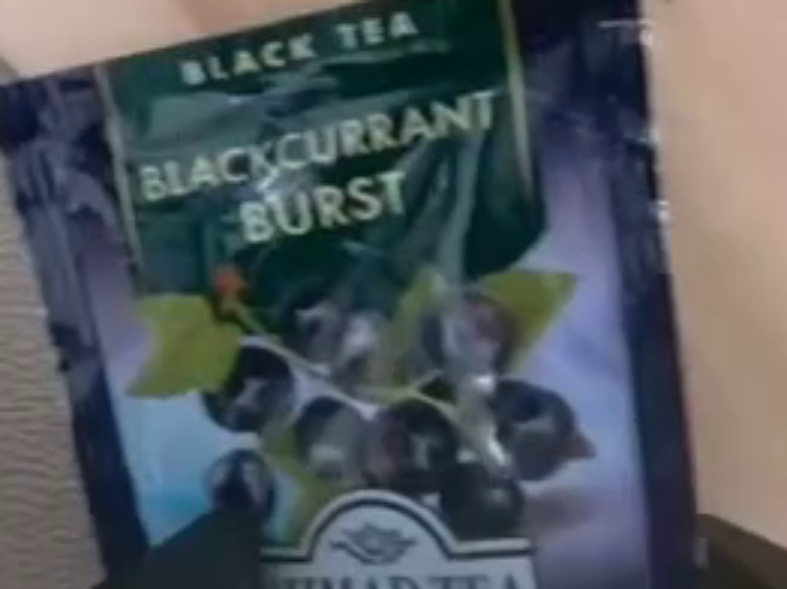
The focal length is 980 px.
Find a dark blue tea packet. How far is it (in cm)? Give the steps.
Position in the image: (382, 356)
Opposite edges: (73, 413), (673, 345)
Apparent size = √((673 - 73)² + (413 - 345)²) = 604 px
Real size ≈ 5.7 cm
Distance = focal length · real size / apparent size = 980 · 5.7 / 604 = 9.2 cm
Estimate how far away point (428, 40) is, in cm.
8.0
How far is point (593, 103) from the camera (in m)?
0.079
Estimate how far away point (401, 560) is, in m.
0.090
